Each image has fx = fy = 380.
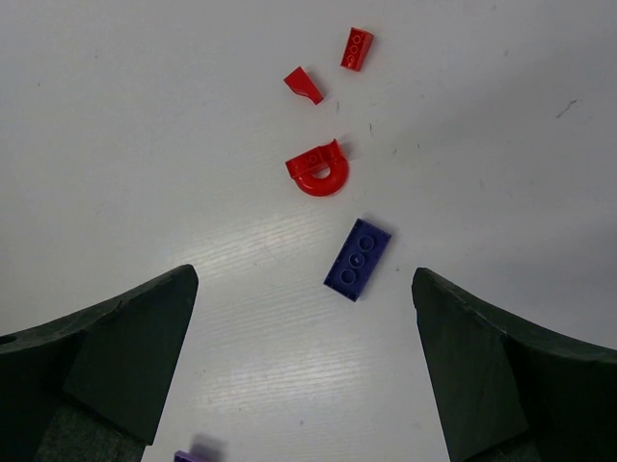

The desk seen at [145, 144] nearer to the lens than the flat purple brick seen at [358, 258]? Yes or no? no
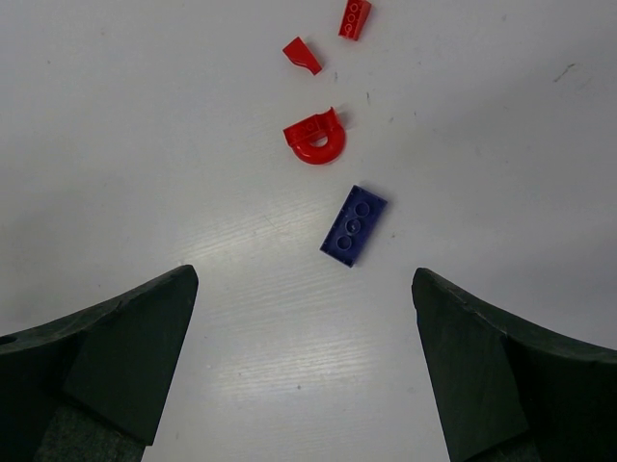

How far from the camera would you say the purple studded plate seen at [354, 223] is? Approximately 12.8 inches.
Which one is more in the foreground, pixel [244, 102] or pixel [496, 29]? It looks like pixel [496, 29] is nearer.
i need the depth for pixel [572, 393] About 2.2 inches from the camera.
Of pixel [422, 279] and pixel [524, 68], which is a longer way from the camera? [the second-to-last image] Pixel [524, 68] is the more distant one.
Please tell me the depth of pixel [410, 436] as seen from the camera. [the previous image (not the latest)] 12.4 inches from the camera.
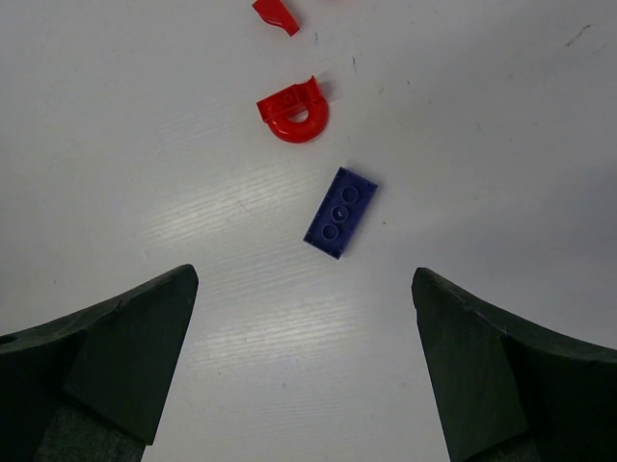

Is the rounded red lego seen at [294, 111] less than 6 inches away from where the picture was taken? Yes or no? no
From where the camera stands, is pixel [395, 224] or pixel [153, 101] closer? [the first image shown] That's pixel [395, 224].
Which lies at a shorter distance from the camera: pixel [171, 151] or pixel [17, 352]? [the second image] Pixel [17, 352], by the look of it.
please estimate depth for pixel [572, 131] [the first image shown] 11.4 inches, roughly.
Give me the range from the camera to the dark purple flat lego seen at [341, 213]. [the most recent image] The camera is 11.5 inches from the dark purple flat lego seen at [341, 213].
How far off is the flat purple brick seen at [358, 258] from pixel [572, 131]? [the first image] 7.6 inches or so.
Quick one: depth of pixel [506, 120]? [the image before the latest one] It's roughly 11.8 inches from the lens.
